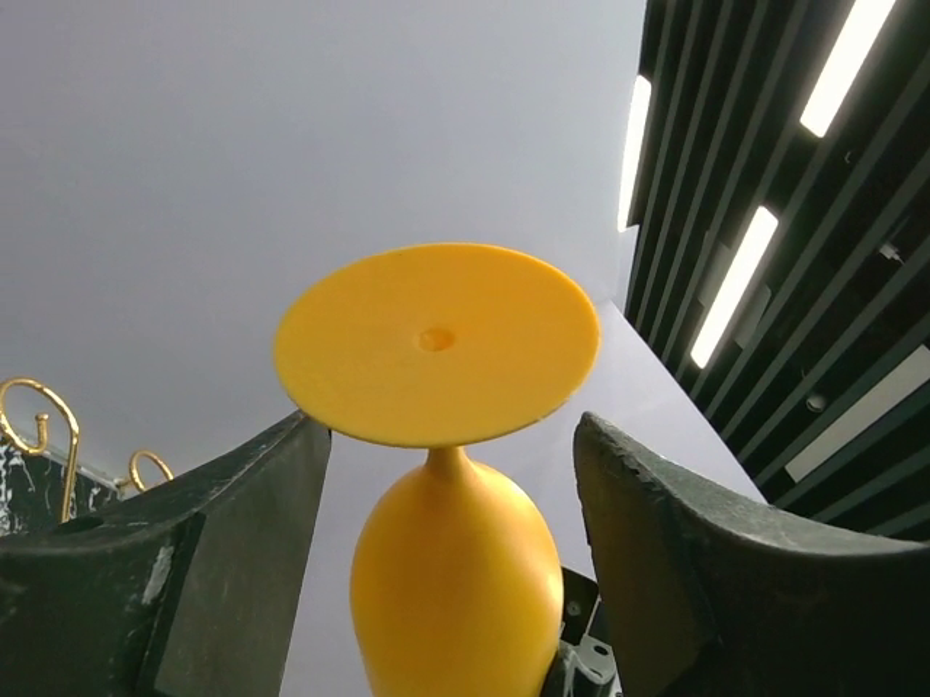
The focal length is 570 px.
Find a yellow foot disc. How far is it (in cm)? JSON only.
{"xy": [430, 344], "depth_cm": 11.8}
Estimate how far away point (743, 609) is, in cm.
6.0
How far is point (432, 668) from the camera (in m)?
0.17
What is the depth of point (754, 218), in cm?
245.7
